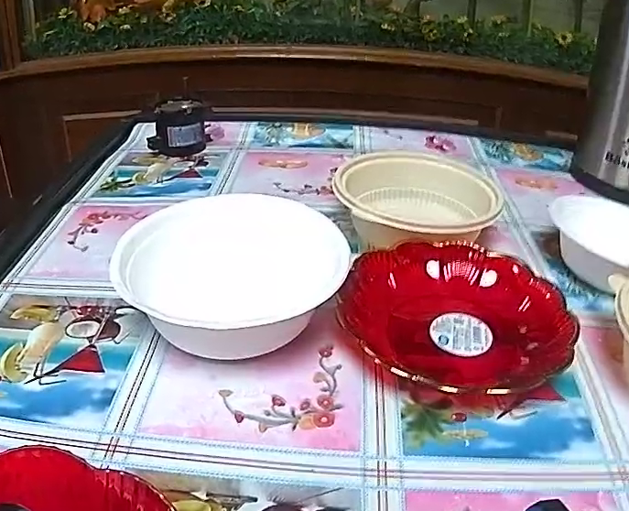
Question: The spot at pixel [381, 417] is how far from the camera? Answer in centimetres.
Answer: 30.8 cm

Question: The spot at pixel [155, 292] is how far from the camera? Answer in centimetres.
Answer: 36.6 cm

Question: The spot at pixel [433, 128] is how far from the camera? Answer in centimetres.
Answer: 75.2 cm

Question: The spot at pixel [547, 466] is how far from the camera? Answer in centimetres.
Answer: 27.8 cm

Question: The spot at pixel [502, 292] is how far from the camera? Answer in centimetres.
Answer: 39.1 cm

Question: The spot at pixel [506, 418] is how far from the camera? Answer in centimetres.
Answer: 31.0 cm

Question: Would the spot at pixel [347, 42] be more than 300 cm from the camera in this shot?
Answer: No

